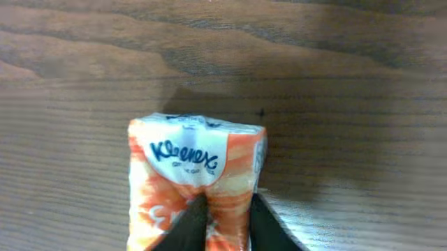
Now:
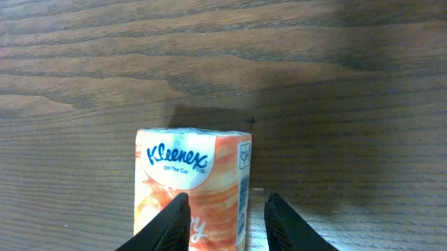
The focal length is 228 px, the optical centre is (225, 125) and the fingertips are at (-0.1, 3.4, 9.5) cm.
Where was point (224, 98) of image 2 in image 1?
[230, 84]
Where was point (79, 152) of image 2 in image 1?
[45, 130]
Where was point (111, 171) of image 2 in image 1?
[85, 156]
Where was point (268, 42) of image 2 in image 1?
[290, 20]
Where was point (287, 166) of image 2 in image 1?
[295, 168]
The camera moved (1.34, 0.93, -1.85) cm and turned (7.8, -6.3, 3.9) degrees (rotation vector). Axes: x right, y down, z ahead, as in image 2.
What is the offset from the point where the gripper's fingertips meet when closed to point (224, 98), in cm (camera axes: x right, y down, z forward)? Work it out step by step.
Match in image 1: (230, 84)
Lens distortion: small
Without the rotation = (230, 84) rotated by (-7.8, 6.3, -3.9) degrees = (253, 114)
Disparity in x = 253 − 224 = 29 px
Pixels from centre = 253 − 225 = 28 px
Depth = (focal length × move right − pixels from centre × move ahead) ÷ disparity = (228 × 1.34 − 28 × (-1.85)) ÷ 29 = (305.52 − (-51.8)) ÷ 29 = 357.32 ÷ 29 = 12.3 cm
Right of the camera = (x − centre x) × depth ÷ focal length = (224 − 225) × 12.3 ÷ 228 = -0.1 cm
Down from the camera = (y − centre y) × depth ÷ focal length = (98 − 125) × 12.3 ÷ 228 = -1.5 cm
From the fingertips = (right, down, depth) − fingertips = (-0.1, -1.5, 12.3) − (-0.1, 3.4, 9.5) = (0.0, -4.9, 2.8) cm
Between the fingers? no
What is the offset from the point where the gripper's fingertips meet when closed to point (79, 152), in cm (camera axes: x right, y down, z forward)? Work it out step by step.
Match in image 1: (45, 130)
Lens distortion: small
Without the rotation = (45, 130) rotated by (-7.8, 6.3, -3.9) degrees = (82, 171)
Disparity in y = 171 − 152 = 19 px
Pixels from centre = 171 − 125 = 46 px
Depth = (focal length × move down − pixels from centre × move ahead) ÷ disparity = (228 × 0.93 − 46 × (-1.85)) ÷ 19 = (212.04 − (-85.1)) ÷ 19 = 297.14 ÷ 19 = 15.6 cm
Right of the camera = (x − centre x) × depth ÷ focal length = (79 − 225) × 15.6 ÷ 228 = -10.0 cm
Down from the camera = (y − centre y) × depth ÷ focal length = (152 − 125) × 15.6 ÷ 228 = 1.8 cm
From the fingertips = (right, down, depth) − fingertips = (-10.0, 1.8, 15.6) − (-0.1, 3.4, 9.5) = (-9.9, -1.6, 6.1) cm
Between the fingers? no
